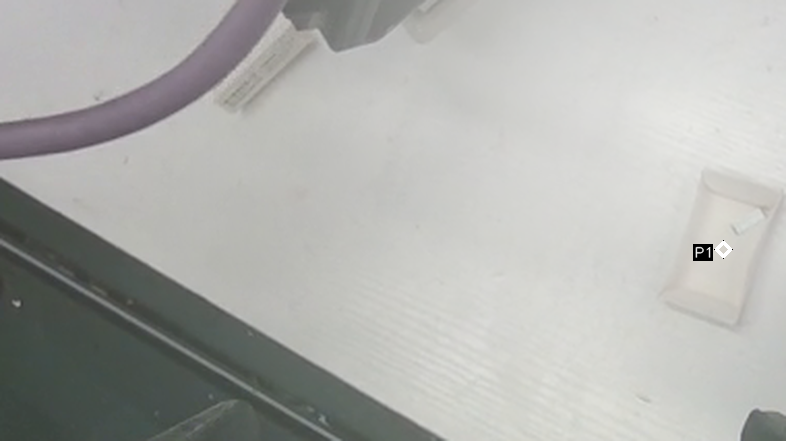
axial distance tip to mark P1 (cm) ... 13.7
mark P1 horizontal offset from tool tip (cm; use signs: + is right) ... 8.2
